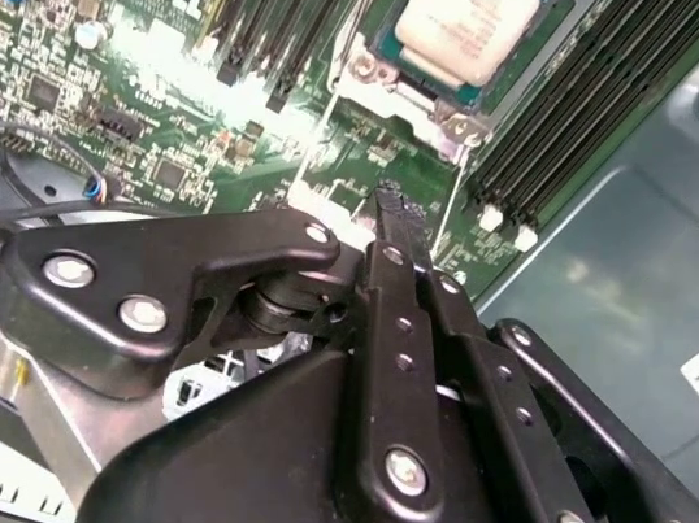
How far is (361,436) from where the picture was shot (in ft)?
0.213

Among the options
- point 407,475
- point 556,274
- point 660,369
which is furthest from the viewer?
point 556,274

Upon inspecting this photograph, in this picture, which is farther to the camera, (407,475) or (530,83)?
(530,83)

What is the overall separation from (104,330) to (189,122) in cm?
17.1

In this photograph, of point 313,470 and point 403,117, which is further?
point 403,117

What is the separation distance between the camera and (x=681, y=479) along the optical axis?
0.471 ft

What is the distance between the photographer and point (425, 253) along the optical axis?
0.140 metres

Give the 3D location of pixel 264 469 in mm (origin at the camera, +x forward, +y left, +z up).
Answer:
(62, 10, -25)

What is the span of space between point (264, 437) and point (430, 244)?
0.640 feet

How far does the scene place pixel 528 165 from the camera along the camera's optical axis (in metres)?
0.224

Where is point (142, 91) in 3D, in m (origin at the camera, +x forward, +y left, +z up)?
(0.210, 0.085, 0.070)

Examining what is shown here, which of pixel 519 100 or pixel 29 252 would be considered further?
pixel 519 100

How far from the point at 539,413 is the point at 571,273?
0.489 feet

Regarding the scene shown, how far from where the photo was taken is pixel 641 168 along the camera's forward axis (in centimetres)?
21.0

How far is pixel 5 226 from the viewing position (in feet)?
0.859

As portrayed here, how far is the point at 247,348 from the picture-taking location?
0.106m

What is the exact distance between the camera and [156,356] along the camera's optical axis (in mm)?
67

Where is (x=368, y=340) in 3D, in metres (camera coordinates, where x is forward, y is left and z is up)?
(0.086, -0.003, -0.013)

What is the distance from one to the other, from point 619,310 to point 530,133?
8.2 centimetres

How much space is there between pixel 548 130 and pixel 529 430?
0.169 m

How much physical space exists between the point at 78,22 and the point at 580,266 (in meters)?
0.224

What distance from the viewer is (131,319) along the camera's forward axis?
0.068m

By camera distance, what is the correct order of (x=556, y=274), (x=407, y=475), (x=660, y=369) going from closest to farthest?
1. (x=407, y=475)
2. (x=660, y=369)
3. (x=556, y=274)
